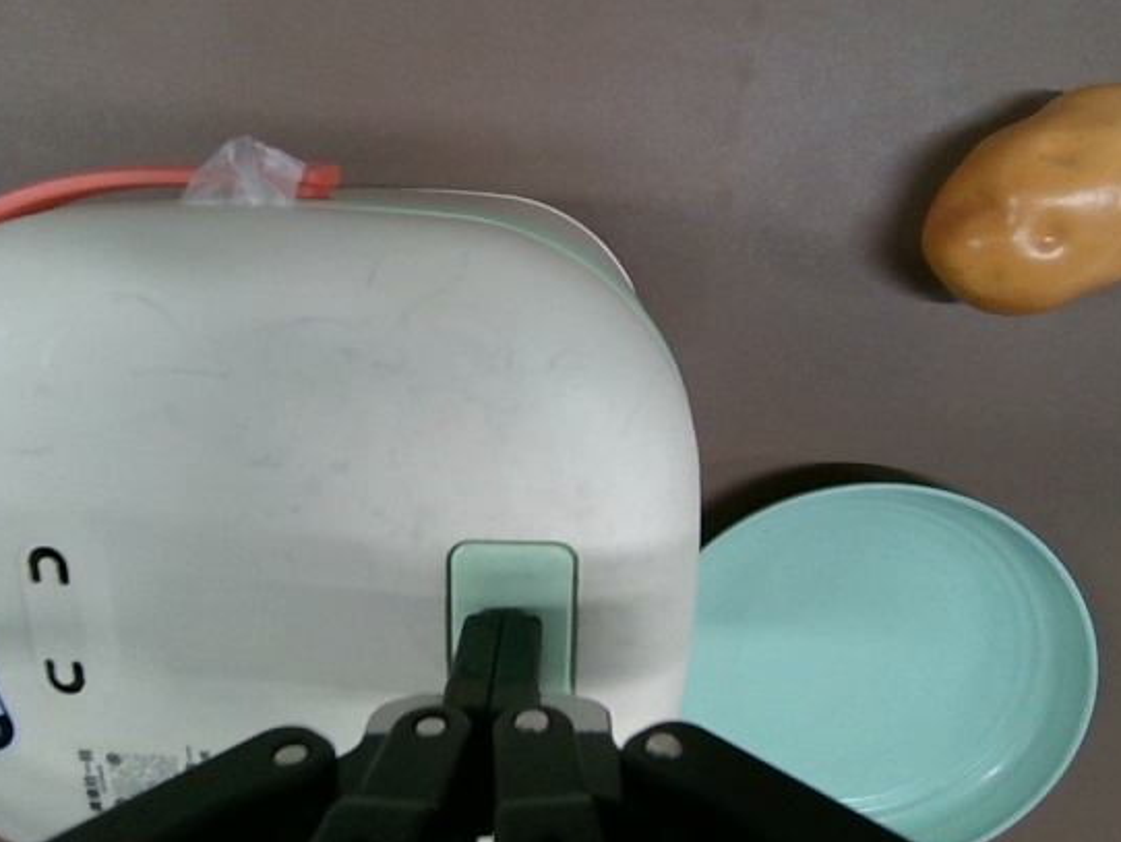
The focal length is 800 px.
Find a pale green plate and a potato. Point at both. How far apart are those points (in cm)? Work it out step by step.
Pale green plate: pixel (896, 642), depth: about 35.7 cm
Potato: pixel (1072, 197), depth: about 25.8 cm
Offset in the image plane: about 18.0 cm
Depth offset = 35.7 - 25.8 = 9.9 cm
Distance = sqrt(offset in the image plane^2 + depth offset^2) = sqrt(18.0^2 + 9.9^2) = 20.5 cm
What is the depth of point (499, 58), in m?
0.307
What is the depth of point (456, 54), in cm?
30.8
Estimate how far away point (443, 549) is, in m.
0.154
